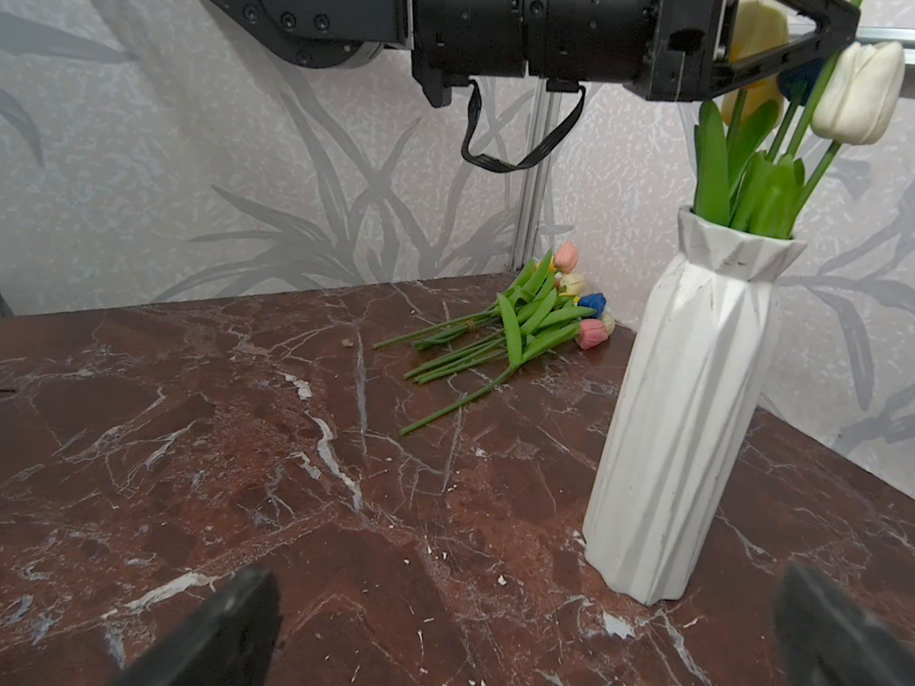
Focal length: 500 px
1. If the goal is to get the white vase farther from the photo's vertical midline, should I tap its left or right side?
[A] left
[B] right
[A] left
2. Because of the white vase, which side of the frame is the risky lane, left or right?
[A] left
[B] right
[B] right
